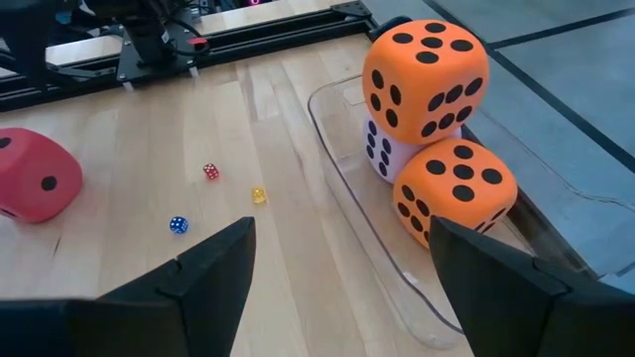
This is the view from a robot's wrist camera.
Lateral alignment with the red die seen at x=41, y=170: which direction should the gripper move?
left
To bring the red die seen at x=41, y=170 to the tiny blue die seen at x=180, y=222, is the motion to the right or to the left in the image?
right
